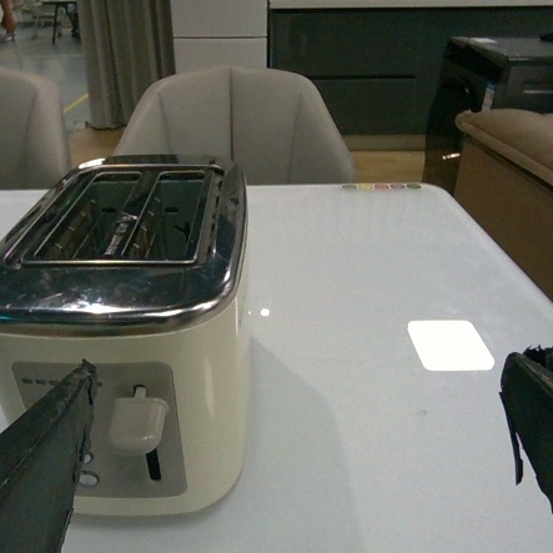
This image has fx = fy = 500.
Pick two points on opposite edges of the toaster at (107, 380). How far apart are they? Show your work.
Actual size ≈ 27.4 cm
Endpoints: (107, 159), (107, 514)
Apparent size = 514 - 159 = 355 px
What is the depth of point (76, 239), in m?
0.346
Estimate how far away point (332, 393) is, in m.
0.451
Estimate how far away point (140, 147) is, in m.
0.955
